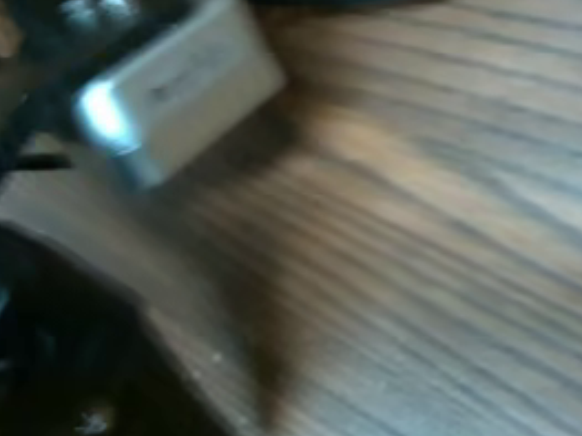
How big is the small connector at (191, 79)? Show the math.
True size ≈ 4.3 cm
Edge pixels: (102, 152), (255, 28)
Size in pixels = sqrt((255 - 102)^2 + (152 - 28)^2) = 197 px
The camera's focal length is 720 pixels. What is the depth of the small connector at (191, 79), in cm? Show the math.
Distance from the camera = focal length * true size / size in pixels = 720 * 4.3 / 197 = 15.7 cm
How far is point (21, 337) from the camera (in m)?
0.131
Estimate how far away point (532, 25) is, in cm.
16.8
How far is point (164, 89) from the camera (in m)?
0.146
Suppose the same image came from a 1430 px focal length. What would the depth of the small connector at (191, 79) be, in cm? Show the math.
Distance from the camera = focal length * true size / size in pixels = 1430 * 4.3 / 197 = 31.2 cm
